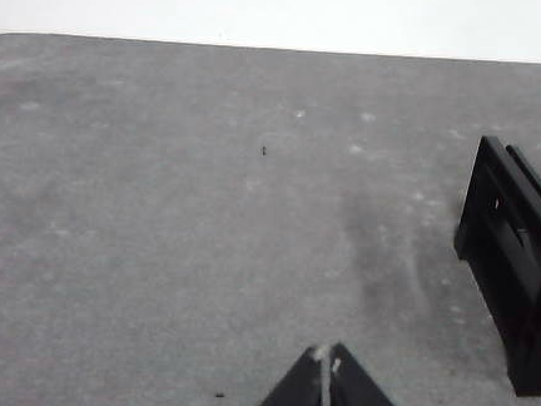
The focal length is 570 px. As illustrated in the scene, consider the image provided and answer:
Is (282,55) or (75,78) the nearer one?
(75,78)

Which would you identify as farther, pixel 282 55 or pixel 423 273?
pixel 282 55

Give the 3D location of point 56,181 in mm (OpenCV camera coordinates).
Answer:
(-151, -15, 425)

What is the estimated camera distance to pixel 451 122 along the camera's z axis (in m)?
0.54

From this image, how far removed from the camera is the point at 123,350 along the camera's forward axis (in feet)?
0.93

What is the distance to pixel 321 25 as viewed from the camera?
70.1cm

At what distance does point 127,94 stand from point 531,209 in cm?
42.5

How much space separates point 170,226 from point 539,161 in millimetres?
314

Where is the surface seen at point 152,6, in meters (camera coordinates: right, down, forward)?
(-0.139, -0.232, 0.706)

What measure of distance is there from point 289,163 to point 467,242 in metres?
0.17

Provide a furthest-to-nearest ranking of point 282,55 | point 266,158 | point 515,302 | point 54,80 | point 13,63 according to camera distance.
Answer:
point 282,55 → point 13,63 → point 54,80 → point 266,158 → point 515,302

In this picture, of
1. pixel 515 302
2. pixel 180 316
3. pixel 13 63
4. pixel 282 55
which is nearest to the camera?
pixel 515 302

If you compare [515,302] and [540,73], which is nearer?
[515,302]

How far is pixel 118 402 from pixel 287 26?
54.8 centimetres

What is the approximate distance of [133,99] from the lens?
56.4cm

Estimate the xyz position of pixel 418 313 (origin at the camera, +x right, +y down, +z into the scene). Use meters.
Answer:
(0.082, 0.061, 0.305)

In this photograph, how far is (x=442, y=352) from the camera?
0.28m

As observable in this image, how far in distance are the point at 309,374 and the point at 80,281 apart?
25.2cm

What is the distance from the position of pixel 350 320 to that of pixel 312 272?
0.04 m

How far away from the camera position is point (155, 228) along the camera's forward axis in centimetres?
37.5

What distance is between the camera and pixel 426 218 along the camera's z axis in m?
0.39

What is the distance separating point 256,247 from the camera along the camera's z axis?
358 mm

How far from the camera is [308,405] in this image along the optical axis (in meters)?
0.09
